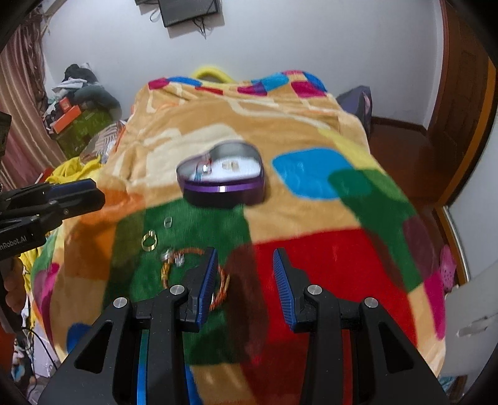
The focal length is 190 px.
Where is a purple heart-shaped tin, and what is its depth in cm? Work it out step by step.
Position in the image: (223, 188)
Endpoints: (177, 181), (264, 169)
Apparent span = sqrt((264 - 177)^2 + (181 - 169)^2) = 88 px
Physical span ≈ 9.2 cm
Depth = focal length * physical span / apparent span = 190 * 9.2 / 88 = 19.9 cm
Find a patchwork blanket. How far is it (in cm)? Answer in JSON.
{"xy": [311, 202], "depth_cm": 18.6}
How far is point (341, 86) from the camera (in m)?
1.13
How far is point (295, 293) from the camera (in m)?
0.07
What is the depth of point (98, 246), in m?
0.16
